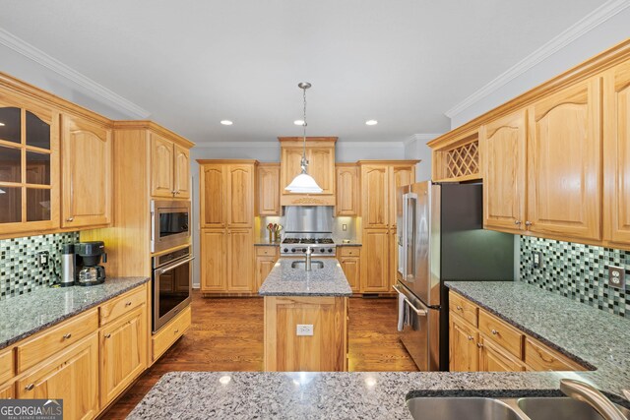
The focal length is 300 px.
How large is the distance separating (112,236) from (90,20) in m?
1.63

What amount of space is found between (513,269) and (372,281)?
2.47m

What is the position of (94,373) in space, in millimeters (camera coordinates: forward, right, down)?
(1926, -1442, 1066)

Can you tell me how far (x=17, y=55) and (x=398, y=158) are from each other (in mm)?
4751

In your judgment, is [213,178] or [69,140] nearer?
[69,140]

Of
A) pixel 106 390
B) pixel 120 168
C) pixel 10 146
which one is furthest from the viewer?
pixel 120 168

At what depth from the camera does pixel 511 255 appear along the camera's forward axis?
97.2 inches

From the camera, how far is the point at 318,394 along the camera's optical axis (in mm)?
868

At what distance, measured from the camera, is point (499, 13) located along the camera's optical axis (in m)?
1.76

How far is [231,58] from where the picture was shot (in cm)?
232

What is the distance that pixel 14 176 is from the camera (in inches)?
68.1

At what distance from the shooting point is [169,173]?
9.51ft

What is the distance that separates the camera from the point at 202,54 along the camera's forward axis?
2.26 meters

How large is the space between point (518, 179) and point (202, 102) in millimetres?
3098

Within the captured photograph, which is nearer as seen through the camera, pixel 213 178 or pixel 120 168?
pixel 120 168

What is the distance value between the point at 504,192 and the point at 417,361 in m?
1.67

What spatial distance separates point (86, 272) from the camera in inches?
89.6

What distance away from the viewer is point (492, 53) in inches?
87.5

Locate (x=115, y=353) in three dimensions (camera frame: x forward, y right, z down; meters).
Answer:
(2.14, -1.45, 1.04)

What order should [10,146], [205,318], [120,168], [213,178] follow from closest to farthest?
[10,146], [120,168], [205,318], [213,178]

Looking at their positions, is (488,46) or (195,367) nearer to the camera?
(488,46)

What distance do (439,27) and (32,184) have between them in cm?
276

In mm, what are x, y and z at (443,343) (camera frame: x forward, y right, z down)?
(2426, 1056, 1100)
